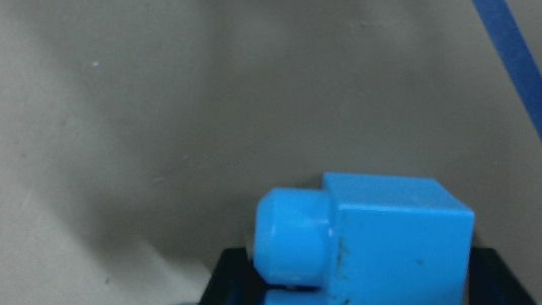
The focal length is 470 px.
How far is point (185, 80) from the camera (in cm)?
14.1
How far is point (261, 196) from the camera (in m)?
0.150
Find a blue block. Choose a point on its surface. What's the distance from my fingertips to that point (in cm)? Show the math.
Where the fingertips would meet: pixel (363, 265), depth ≈ 16.0 cm
Blue block: pixel (379, 244), depth ≈ 12.2 cm
Ahead = object depth - fingertip depth = 12.2 - 16.0 = -3.8 cm
Right of the fingertips ≈ 0.1 cm
Down from the fingertips ≈ -1.9 cm
Total distance = √(ahead² + right² + down²) = √((-3.8)² + 0.1² + (-1.9)²) = 4.2 cm
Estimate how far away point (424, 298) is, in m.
0.125
